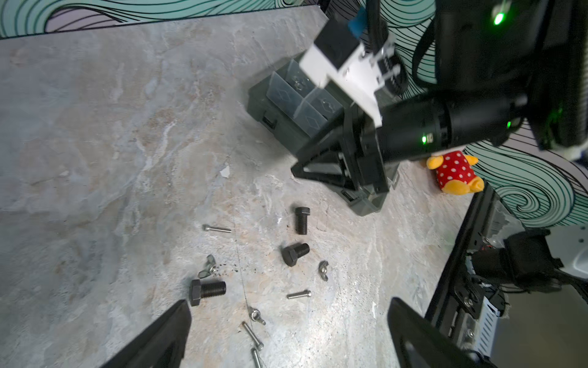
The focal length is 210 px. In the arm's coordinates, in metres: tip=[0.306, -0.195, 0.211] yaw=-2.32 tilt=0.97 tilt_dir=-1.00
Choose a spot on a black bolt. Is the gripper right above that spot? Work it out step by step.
Black bolt: at (213, 289)
Going straight down, the gripper lands at: (237, 298)
Offset right in the image ≈ -0.031 m
Offset up in the image ≈ 0.010 m
Image right, in the arm's axes = (cos(yaw), sin(yaw)) = (cos(-2.32), sin(-2.32)) = (-0.681, -0.732)
Image up, in the arm's axes = (-sin(yaw), cos(yaw)) = (0.732, -0.681)
Move = offset right × image right + offset up × image up = -0.031 × (-0.681, -0.732) + 0.010 × (0.732, -0.681) = (0.028, 0.016) m
Goal = tip + move = (0.306, -0.195) + (0.028, 0.016) = (0.334, -0.179) m
Length of the move = √(0.028² + 0.016²) = 0.032 m
Lined up (within 0.02 m)? 0.032 ≥ 0.02, so no
